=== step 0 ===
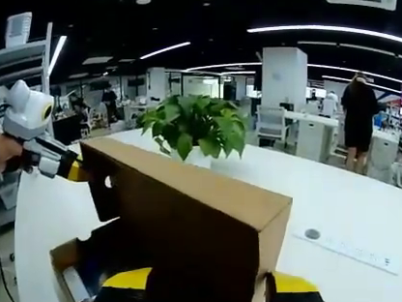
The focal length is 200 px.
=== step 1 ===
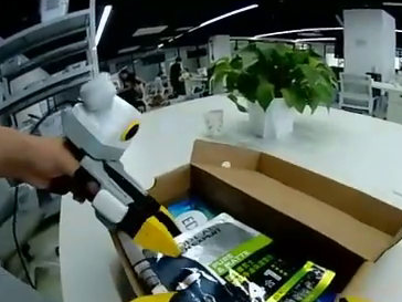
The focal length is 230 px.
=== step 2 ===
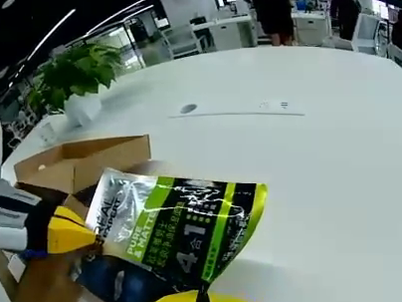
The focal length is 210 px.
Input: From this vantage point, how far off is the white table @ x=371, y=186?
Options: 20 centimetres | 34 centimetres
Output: 20 centimetres
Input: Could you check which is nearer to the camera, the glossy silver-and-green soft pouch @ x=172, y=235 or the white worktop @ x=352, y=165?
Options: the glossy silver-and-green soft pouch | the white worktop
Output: the glossy silver-and-green soft pouch
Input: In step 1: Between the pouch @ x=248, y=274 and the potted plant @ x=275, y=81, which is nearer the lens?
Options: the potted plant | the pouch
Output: the pouch
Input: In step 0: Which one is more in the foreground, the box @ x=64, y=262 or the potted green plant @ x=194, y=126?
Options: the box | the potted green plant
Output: the box
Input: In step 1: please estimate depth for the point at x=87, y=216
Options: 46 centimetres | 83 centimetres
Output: 46 centimetres
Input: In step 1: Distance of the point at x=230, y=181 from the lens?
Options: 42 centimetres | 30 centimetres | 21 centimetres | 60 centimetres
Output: 30 centimetres
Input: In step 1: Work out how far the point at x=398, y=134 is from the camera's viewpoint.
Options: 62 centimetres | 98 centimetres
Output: 62 centimetres
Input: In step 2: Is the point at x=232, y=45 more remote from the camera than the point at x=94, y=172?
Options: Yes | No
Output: Yes
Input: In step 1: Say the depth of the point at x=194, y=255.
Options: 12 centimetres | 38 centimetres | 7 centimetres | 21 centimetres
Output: 21 centimetres
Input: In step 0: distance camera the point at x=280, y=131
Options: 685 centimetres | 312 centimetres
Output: 312 centimetres
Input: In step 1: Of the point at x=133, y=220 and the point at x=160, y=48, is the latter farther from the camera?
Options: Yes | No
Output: Yes
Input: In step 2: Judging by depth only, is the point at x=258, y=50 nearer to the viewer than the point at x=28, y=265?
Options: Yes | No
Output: No
